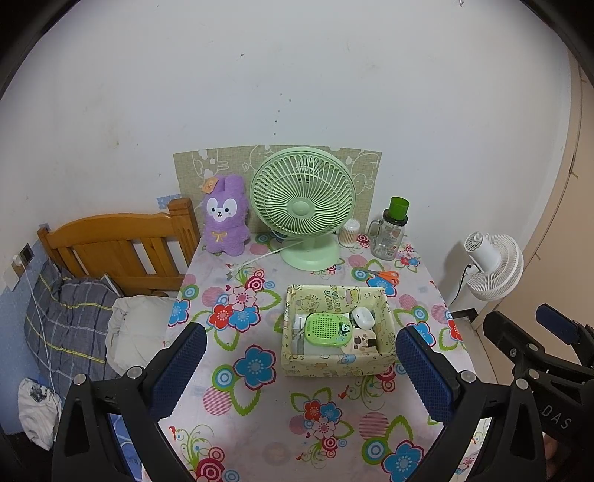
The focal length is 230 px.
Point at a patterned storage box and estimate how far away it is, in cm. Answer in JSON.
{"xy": [310, 298], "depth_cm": 45.7}
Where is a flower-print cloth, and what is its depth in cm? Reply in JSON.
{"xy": [248, 422], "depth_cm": 32.3}
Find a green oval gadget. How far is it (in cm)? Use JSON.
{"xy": [325, 328], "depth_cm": 42.3}
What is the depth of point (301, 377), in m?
0.397
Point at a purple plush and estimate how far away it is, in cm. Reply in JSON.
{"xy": [225, 204], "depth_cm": 58.2}
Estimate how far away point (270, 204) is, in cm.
45.2
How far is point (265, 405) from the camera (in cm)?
35.1
